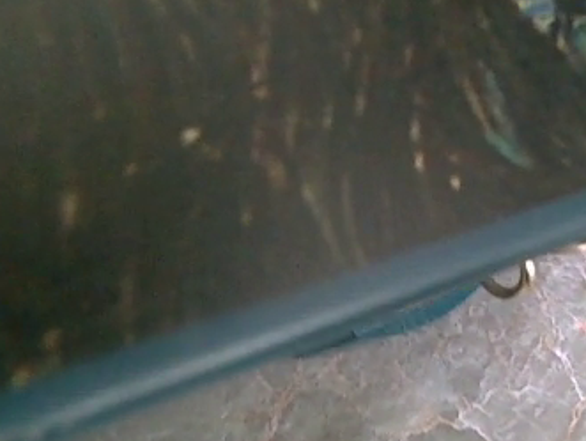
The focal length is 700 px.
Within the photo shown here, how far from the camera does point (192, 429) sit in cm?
10.6

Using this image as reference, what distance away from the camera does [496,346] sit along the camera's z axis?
12.9cm

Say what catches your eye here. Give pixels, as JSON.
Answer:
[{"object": "tiny metal ring", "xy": [508, 284]}]

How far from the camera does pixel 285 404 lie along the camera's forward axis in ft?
0.37

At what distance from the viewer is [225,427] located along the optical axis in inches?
4.25

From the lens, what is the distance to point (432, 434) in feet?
0.40

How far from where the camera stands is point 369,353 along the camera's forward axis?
4.69 inches

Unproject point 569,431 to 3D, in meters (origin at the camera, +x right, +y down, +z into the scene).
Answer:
(0.055, 0.042, 0.131)

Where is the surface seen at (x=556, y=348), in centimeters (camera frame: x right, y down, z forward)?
(5.3, 2.6, 13.4)

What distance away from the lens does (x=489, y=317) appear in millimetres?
129

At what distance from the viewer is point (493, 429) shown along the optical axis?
0.12m
